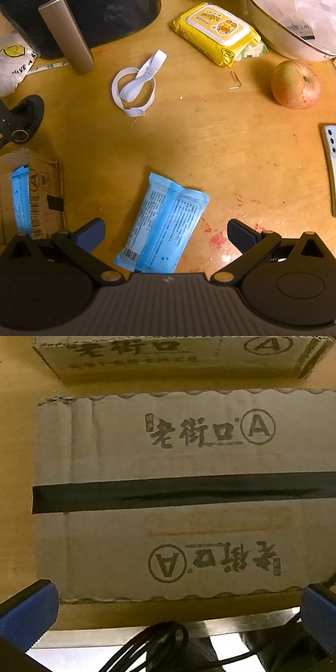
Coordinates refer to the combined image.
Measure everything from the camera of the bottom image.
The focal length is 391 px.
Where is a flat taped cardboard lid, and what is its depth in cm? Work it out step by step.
Position in the image: (202, 495)
Endpoints: (199, 392), (207, 597)
Span in pixels = sqrt((207 - 199)**2 + (597 - 392)**2) = 205 px
Actual span ~ 12.8 cm
Distance = focal length * actual span / span in pixels = 391 * 12.8 / 205 = 24.4 cm
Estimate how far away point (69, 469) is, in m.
0.230
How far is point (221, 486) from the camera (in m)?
0.236
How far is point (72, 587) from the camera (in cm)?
23.1
